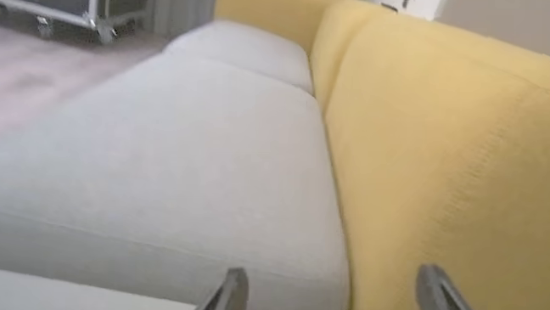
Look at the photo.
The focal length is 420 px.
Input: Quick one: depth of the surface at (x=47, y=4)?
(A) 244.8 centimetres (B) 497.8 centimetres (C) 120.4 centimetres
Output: A
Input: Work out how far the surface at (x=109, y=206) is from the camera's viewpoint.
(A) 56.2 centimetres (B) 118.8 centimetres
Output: A
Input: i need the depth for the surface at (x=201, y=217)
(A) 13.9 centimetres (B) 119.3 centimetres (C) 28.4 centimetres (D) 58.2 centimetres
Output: D
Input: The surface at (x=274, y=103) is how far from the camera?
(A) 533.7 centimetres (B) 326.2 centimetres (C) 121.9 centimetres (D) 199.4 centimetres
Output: C
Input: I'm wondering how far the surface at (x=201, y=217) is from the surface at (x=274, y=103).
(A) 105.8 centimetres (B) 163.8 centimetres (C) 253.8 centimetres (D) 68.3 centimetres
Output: D
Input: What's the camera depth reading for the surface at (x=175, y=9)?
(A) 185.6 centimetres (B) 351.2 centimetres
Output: B
